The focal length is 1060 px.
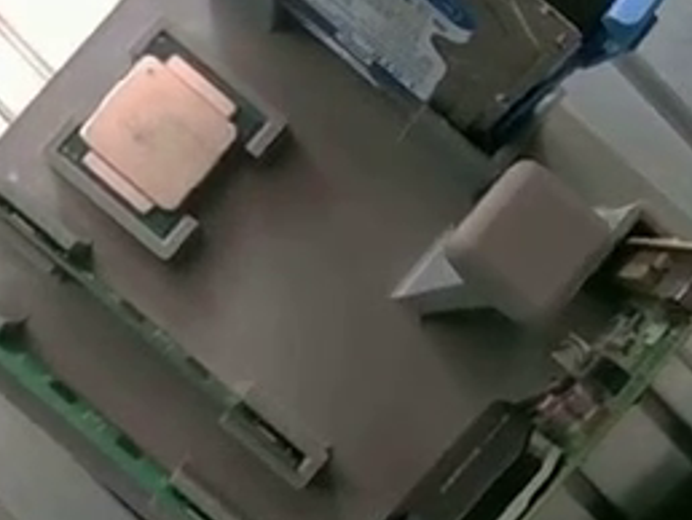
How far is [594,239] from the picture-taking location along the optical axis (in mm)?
241

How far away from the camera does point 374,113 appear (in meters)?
0.379

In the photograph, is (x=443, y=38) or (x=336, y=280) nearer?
(x=443, y=38)

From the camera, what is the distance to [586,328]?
0.368 m

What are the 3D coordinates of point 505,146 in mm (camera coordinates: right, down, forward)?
(52, -37, 348)

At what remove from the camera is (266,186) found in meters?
0.374

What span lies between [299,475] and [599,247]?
147 mm

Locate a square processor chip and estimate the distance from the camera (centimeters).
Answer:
(159, 138), 35.9 centimeters

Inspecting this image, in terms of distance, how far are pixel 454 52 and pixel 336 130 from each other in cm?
9.4

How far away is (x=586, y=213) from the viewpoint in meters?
0.242

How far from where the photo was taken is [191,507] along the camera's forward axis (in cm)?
34.7

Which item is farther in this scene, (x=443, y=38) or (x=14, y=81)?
(x=14, y=81)

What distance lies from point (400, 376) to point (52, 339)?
0.404 feet

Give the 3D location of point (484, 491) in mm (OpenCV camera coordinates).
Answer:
(39, 66, 298)

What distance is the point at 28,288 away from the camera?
0.366 metres

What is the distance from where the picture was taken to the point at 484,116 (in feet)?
1.047

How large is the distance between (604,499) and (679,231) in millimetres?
101
